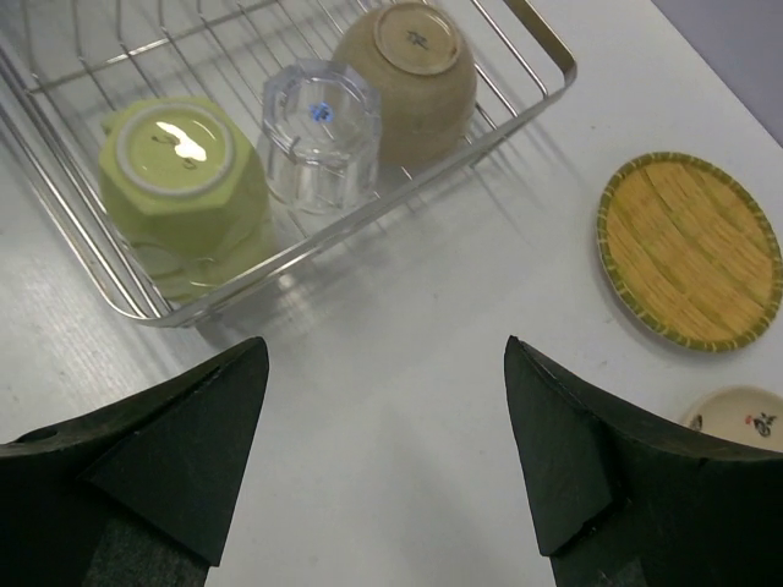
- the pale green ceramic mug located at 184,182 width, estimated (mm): 72
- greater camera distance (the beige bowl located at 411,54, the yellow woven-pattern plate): yellow woven-pattern plate
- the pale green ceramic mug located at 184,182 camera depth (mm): 206
